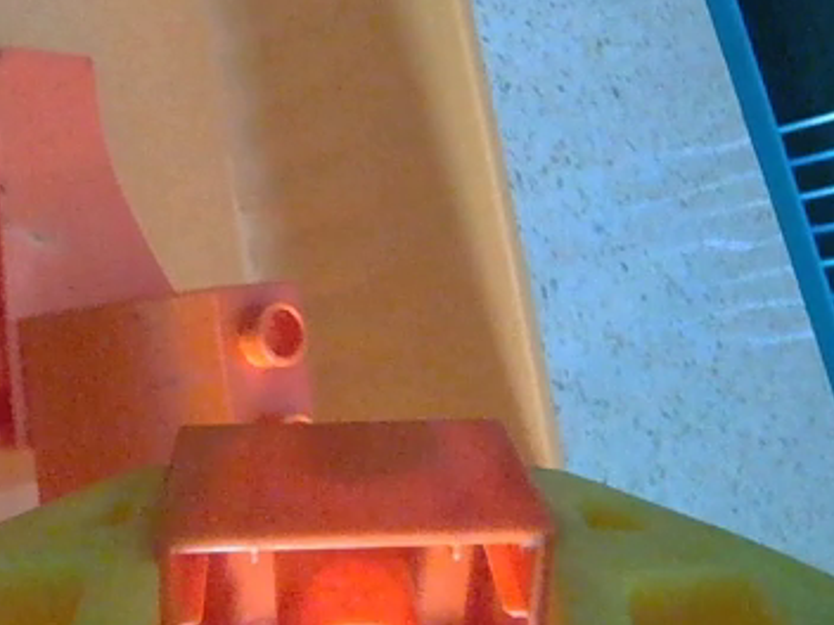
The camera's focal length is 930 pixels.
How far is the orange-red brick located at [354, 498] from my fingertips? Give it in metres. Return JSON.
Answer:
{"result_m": 0.017}
